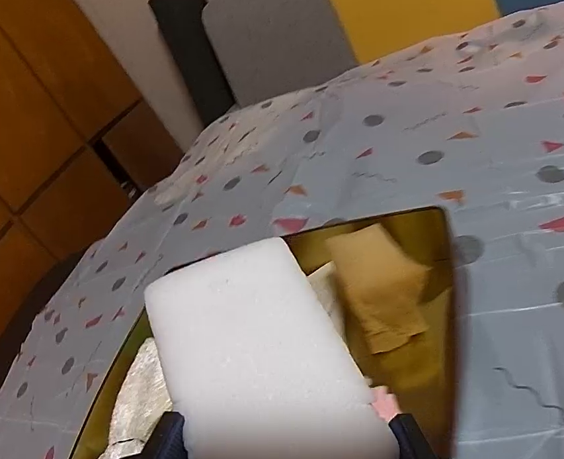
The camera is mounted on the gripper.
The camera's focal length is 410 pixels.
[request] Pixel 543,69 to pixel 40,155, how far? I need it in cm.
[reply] Roughly 126.6 cm.
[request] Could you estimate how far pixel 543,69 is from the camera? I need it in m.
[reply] Roughly 0.480 m from the viewpoint.
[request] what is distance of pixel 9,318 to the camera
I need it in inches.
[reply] Close to 34.8 in.
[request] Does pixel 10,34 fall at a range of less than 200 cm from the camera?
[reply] yes
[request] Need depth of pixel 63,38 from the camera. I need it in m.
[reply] It's 1.224 m away.
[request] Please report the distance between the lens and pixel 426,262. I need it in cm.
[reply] Pixel 426,262 sits about 30.8 cm away.
